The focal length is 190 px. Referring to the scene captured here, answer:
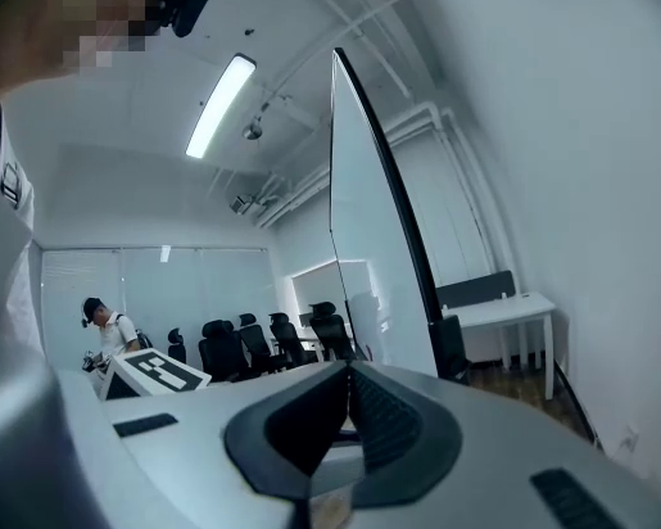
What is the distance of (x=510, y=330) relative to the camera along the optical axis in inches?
56.05

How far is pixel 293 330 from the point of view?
237.1 cm

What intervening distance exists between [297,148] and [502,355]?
3860 millimetres

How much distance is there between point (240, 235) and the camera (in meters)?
3.338

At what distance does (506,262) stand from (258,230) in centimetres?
380.8

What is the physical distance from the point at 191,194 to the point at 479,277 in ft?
13.768

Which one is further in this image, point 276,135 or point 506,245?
point 276,135

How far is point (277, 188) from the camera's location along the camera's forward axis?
3214 mm

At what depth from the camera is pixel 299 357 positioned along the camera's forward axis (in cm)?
231.4

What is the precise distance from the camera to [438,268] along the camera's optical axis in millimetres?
1916

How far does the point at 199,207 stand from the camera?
290.7cm

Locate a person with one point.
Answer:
[100,324]

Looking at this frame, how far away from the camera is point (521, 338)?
4.263ft

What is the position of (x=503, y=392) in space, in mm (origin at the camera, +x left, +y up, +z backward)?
(-1555, -1166, -1160)

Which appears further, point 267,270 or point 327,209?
point 267,270

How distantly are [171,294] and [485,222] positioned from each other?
3940 millimetres

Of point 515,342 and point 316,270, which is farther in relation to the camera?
point 316,270

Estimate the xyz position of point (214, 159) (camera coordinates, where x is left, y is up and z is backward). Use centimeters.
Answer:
(188.9, 169.1, -271.8)
